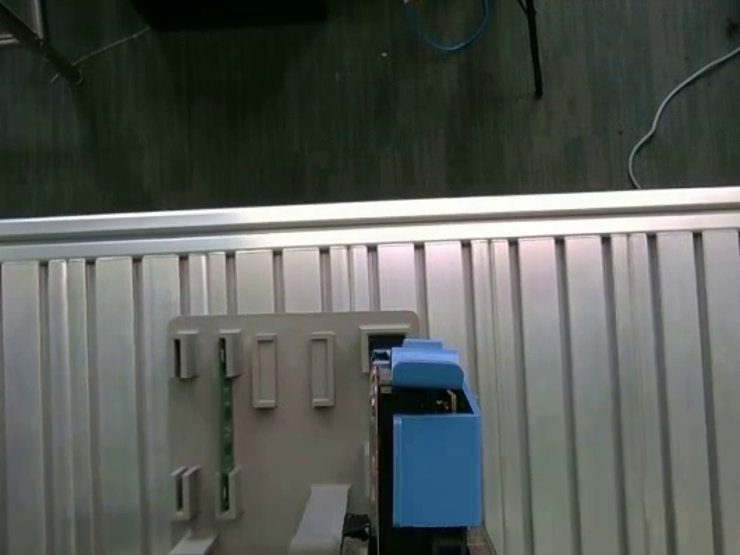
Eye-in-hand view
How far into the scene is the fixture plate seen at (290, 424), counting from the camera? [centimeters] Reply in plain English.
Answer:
The distance between the lens and the fixture plate seen at (290, 424) is 44.4 cm.
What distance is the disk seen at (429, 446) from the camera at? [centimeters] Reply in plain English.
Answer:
The range from the camera to the disk seen at (429, 446) is 11.7 cm.
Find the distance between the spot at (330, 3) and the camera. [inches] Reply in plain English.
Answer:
The distance between the lens and the spot at (330, 3) is 52.9 in.
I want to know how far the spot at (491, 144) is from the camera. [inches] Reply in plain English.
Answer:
The spot at (491, 144) has a depth from the camera of 51.7 in.
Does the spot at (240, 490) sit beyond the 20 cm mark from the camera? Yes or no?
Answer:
Yes.
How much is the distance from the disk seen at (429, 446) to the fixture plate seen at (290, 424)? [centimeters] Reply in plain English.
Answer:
The distance from the disk seen at (429, 446) to the fixture plate seen at (290, 424) is 34.6 cm.
